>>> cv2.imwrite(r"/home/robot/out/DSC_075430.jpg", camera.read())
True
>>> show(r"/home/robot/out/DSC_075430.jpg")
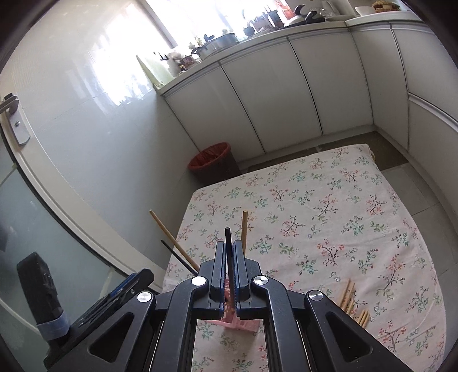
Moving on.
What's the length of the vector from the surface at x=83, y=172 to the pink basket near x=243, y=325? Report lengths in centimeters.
59.3 cm
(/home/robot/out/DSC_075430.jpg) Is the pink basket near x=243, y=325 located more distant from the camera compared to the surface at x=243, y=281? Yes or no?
yes
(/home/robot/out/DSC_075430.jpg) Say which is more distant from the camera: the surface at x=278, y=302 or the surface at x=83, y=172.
the surface at x=83, y=172
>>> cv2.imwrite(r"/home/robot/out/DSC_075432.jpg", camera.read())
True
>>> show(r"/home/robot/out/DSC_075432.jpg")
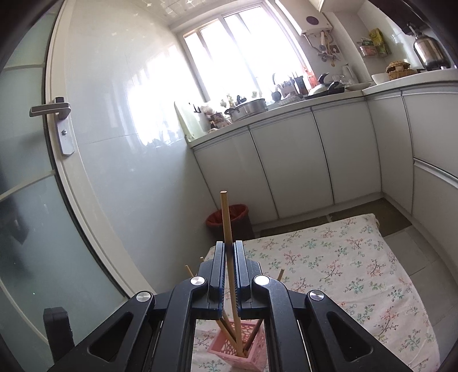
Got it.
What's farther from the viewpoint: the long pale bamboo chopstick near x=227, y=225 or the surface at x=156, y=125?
the surface at x=156, y=125
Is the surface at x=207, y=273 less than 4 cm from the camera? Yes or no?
no
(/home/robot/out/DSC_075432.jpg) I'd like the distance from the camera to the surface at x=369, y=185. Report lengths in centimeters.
91.0 cm
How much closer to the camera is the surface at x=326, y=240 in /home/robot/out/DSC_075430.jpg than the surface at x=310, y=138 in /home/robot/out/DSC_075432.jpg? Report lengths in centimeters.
60.6 cm
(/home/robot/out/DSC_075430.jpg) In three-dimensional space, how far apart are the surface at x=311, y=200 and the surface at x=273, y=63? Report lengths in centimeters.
77.7 cm
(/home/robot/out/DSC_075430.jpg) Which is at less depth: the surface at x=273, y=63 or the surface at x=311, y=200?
the surface at x=311, y=200
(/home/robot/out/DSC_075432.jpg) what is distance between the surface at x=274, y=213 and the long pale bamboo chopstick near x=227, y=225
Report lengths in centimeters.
107.9 cm
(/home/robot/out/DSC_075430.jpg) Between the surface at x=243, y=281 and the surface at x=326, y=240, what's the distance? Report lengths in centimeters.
29.1 cm
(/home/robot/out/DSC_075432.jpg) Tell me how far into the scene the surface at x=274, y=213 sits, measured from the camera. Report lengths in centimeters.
115.6 cm
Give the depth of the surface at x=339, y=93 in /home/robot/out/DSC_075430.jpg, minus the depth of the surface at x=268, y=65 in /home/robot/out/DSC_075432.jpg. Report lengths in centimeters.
-52.7 cm
